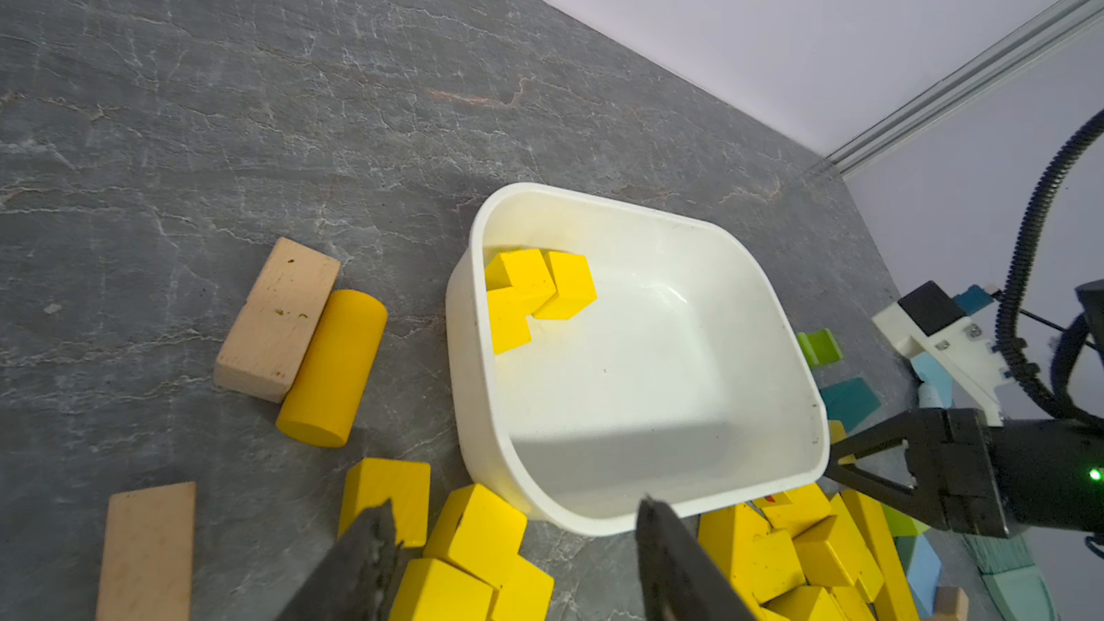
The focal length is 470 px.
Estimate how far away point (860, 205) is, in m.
0.750
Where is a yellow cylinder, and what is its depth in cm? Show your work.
Pixel: (330, 368)
Edges: (304, 357), (367, 379)
Apparent size = sqrt((367 - 304)**2 + (379 - 357)**2) = 67 px
Physical size ~ 2.8 cm
Depth = focal length * physical size / apparent size = 470 * 2.8 / 67 = 19.6 cm
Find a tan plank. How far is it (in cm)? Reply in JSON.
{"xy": [142, 584], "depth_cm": 15.4}
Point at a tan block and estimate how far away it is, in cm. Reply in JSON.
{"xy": [275, 319], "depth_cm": 19.6}
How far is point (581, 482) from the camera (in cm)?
26.8
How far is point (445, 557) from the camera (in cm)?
19.0
